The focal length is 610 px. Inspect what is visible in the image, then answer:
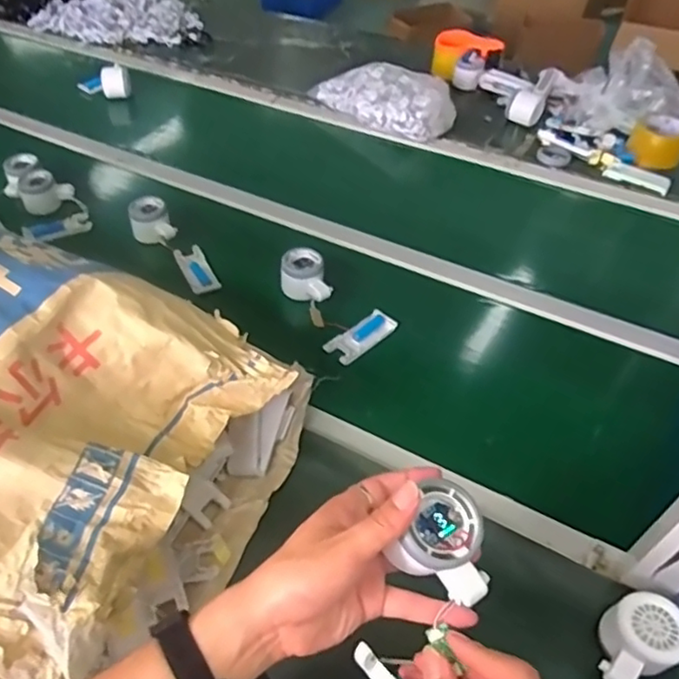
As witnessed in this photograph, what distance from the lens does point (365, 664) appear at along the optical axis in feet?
1.315

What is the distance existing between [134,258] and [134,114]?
0.523 meters

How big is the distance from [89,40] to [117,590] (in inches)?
62.44

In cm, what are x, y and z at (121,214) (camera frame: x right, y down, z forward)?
(-37.9, -21.3, 103.2)

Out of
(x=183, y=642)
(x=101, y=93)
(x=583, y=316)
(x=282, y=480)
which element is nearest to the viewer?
(x=183, y=642)

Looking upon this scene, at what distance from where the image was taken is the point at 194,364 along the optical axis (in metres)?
0.587

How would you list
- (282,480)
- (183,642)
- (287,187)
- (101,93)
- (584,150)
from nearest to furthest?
1. (183,642)
2. (282,480)
3. (584,150)
4. (101,93)
5. (287,187)

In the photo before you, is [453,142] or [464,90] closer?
[453,142]

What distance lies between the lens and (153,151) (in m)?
1.459

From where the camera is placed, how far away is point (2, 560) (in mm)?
434

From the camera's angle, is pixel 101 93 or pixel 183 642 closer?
pixel 183 642

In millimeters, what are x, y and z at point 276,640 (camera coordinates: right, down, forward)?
(-41, 191, 375)

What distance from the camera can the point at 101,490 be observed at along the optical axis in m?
0.480

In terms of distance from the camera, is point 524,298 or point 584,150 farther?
point 584,150

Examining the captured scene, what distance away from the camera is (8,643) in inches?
16.91

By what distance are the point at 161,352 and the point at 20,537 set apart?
20.7cm

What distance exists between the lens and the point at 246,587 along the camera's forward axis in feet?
1.247

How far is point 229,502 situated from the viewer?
0.636m

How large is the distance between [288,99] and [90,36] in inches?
24.57

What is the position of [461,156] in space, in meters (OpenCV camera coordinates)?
(0.227, -0.350, 1.239)

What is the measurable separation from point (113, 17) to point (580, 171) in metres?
1.270

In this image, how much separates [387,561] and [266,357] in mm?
261

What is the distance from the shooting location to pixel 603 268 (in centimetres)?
130.0
